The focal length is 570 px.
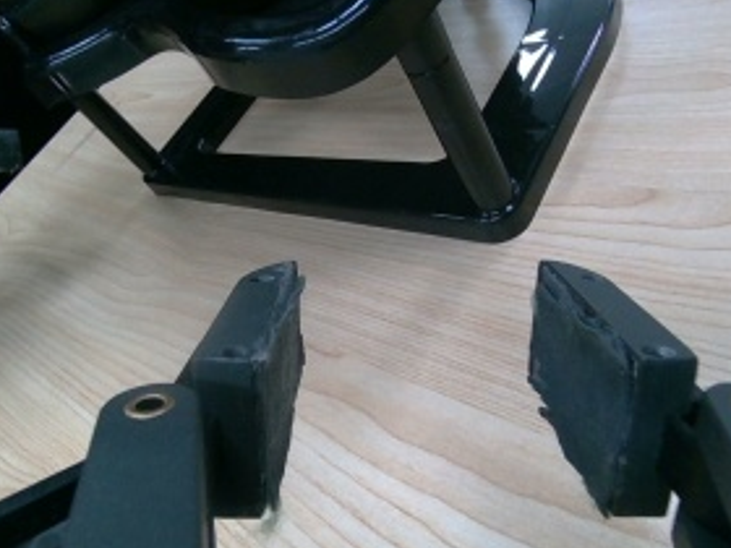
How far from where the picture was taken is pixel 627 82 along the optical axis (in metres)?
0.233

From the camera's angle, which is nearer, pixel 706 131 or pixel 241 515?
pixel 241 515

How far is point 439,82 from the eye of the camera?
0.172 metres

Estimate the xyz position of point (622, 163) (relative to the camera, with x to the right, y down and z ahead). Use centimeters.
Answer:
(9.6, -4.1, 21.0)

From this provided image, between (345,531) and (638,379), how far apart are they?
13.4 centimetres

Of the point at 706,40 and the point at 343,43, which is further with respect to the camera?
the point at 706,40

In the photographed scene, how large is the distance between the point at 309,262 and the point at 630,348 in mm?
201

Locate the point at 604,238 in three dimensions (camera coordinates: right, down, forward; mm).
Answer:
(83, -12, 195)

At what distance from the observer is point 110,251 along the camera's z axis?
36.1 cm

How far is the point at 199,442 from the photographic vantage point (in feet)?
0.204

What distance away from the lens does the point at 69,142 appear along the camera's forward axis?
52.3 centimetres

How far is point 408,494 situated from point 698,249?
11.9cm

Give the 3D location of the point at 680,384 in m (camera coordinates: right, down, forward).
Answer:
(0.039, 0.014, 0.070)

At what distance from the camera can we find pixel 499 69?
0.914 ft

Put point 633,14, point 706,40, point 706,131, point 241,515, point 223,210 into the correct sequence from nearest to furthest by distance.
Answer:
point 241,515
point 706,131
point 706,40
point 633,14
point 223,210

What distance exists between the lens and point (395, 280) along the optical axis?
0.230m

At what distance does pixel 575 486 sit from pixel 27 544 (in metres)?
0.135

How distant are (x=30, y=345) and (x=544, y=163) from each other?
12.20 inches

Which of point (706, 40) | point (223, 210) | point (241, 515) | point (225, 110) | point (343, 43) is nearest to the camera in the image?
point (241, 515)

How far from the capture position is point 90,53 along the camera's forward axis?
249 mm

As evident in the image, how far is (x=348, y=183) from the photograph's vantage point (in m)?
0.265

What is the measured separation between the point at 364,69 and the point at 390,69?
7.04 inches

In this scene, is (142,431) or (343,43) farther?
(343,43)
